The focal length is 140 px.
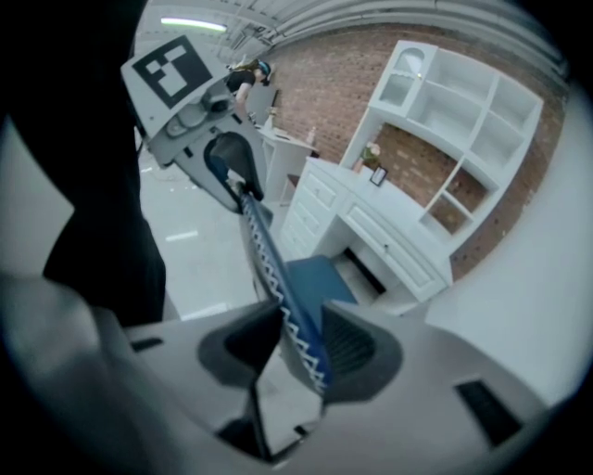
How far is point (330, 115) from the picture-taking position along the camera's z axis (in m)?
1.268

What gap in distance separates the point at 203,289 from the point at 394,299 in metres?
1.222

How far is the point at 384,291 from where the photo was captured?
3.759 feet

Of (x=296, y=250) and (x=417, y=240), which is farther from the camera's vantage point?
(x=296, y=250)

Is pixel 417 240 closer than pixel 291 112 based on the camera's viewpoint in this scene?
Yes

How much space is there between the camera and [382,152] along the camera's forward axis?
99.0cm

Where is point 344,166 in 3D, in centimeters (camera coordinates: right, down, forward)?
(37.3, -55.8, 105.8)

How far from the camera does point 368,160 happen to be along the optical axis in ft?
3.619

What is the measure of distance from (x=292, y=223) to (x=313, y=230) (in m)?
0.231

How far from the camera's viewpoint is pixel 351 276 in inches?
49.78

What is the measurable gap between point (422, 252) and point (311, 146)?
162.0 centimetres

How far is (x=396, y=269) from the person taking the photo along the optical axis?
21.03 inches

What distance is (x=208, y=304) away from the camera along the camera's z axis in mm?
690

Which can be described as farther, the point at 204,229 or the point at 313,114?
the point at 313,114

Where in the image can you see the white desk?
(388, 241)

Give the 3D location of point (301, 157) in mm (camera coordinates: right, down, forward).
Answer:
(28, -850, 1429)

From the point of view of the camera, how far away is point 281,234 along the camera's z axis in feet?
4.047

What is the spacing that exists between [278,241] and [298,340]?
115.5 cm
